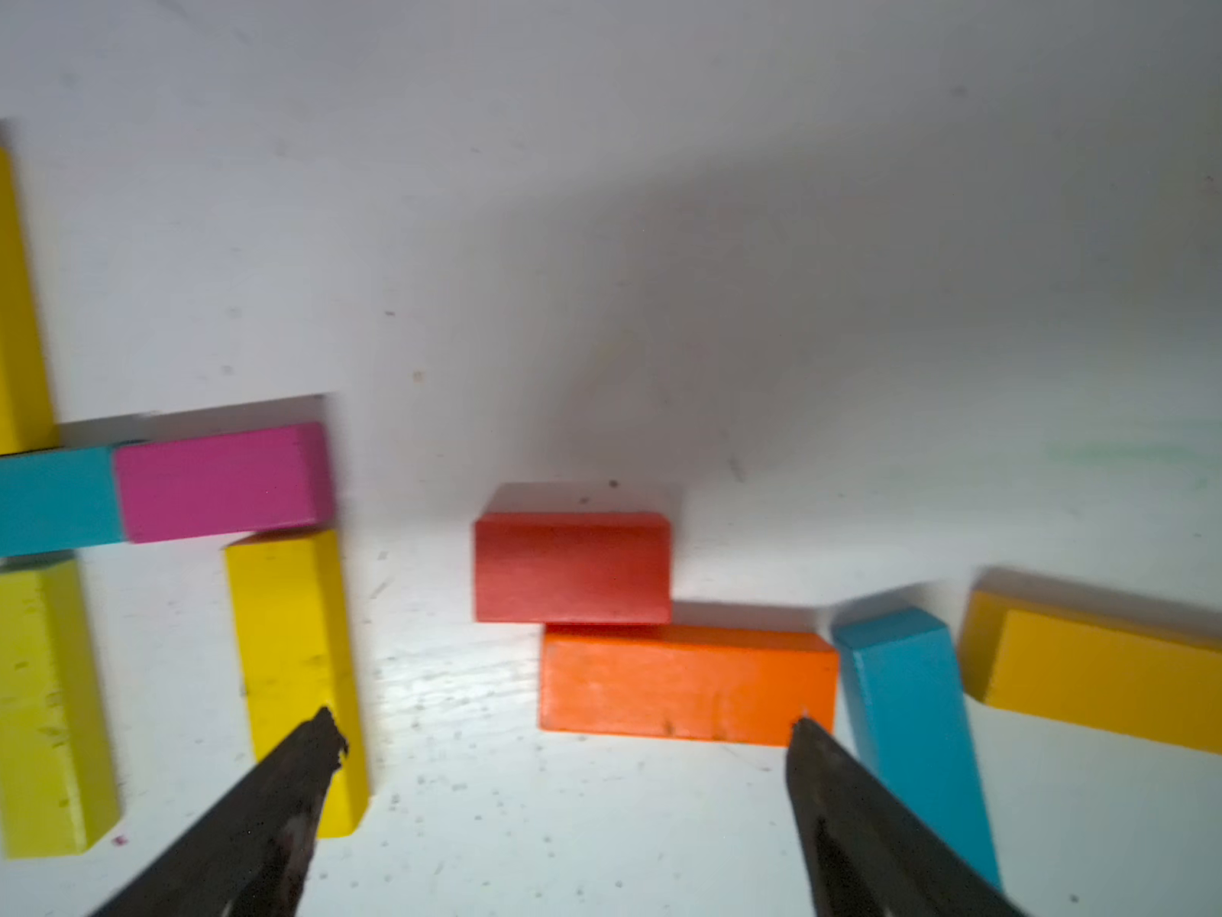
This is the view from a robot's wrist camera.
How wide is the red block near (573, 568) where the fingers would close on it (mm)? 32mm
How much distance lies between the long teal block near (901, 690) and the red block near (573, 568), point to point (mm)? 105mm
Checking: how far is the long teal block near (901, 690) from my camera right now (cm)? 15.5cm
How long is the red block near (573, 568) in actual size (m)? 0.060m
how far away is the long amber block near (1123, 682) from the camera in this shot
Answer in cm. 15.1cm
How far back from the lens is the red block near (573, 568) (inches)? 6.1in
